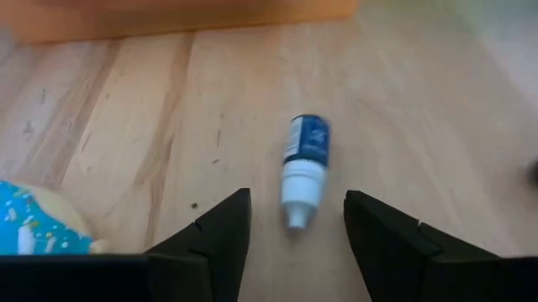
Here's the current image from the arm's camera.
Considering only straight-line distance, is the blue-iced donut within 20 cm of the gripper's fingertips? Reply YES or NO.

YES

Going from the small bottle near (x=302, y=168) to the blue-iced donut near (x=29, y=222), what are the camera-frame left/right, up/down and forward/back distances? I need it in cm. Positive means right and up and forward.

-8.4, -1.5, -2.5

